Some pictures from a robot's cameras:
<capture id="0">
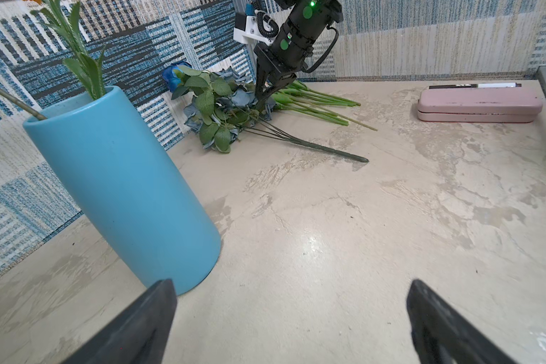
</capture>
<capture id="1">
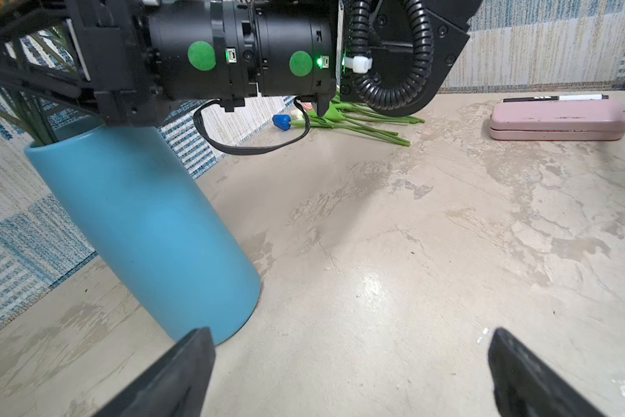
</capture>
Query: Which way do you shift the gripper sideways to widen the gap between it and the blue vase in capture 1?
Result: right
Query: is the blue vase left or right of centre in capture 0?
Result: left
